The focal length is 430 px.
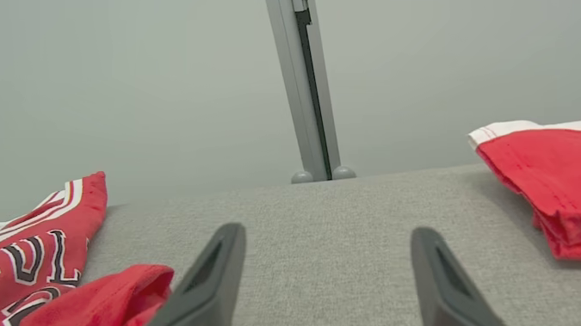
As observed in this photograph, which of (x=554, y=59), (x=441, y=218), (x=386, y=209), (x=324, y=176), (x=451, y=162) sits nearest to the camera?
(x=441, y=218)

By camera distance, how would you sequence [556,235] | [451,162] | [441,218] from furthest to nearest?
[451,162] > [441,218] > [556,235]

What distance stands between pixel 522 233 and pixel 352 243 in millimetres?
111

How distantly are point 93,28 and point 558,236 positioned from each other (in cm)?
66.9

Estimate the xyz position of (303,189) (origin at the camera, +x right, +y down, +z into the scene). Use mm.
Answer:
(12, 25, 396)

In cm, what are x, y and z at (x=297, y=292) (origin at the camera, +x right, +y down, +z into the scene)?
(0.4, 7.7, 24.5)

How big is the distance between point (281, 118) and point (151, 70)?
8.14 inches

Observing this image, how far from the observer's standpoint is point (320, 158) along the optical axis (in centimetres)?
69.5

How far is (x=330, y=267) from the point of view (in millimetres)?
261

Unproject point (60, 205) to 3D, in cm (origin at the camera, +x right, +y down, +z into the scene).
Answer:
(-21.3, 4.0, 40.6)

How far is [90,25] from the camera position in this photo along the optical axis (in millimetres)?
666

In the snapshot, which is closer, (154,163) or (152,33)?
(152,33)

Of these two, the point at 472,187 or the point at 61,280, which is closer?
the point at 61,280

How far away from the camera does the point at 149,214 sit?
16.10 inches

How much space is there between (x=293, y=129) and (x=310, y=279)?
439mm

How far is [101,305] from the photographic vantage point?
0.610 feet

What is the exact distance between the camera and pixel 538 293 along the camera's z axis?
204 mm

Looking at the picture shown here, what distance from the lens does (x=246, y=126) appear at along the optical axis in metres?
0.687

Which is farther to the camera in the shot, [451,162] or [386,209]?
[451,162]

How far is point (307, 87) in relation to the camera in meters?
0.654

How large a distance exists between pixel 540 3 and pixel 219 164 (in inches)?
20.60

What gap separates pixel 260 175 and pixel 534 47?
17.76 inches

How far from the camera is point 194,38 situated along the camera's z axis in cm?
64.4
